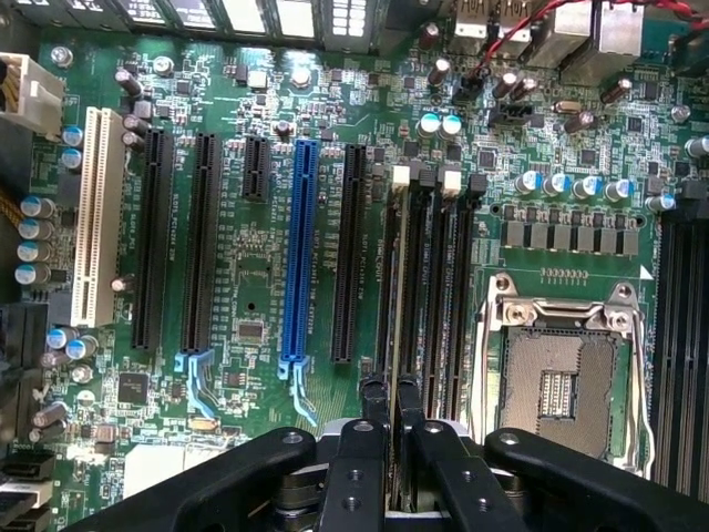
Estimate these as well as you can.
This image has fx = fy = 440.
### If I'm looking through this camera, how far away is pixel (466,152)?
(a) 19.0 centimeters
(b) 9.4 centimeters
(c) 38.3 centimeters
a

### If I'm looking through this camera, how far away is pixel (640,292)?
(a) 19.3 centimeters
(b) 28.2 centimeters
a

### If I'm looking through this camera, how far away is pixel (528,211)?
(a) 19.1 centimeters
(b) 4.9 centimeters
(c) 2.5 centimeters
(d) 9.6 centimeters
a

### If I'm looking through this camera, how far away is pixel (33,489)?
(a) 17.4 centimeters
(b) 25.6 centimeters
a

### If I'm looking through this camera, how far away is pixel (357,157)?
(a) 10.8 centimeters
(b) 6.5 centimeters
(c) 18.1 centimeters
c

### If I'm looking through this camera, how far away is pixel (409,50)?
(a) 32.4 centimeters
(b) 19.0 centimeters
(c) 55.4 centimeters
b

